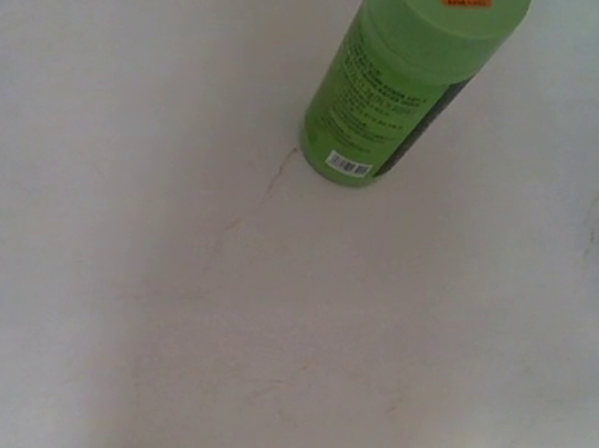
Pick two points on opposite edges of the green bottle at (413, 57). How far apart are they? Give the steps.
True size ≈ 4.6 cm
Endpoints: (352, 22), (464, 87)
Size in pixels = √((464 - 352)² + (87 - 22)²) = 129 px
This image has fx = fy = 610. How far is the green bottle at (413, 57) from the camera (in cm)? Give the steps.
Distance = focal length · true size / size in pixels = 610 · 4.6 / 129 = 21.8 cm
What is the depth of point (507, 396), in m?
0.27
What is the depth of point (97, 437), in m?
0.24
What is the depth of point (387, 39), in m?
0.20
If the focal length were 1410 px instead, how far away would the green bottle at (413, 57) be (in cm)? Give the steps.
Distance = focal length · true size / size in pixels = 1410 · 4.6 / 129 = 50.3 cm
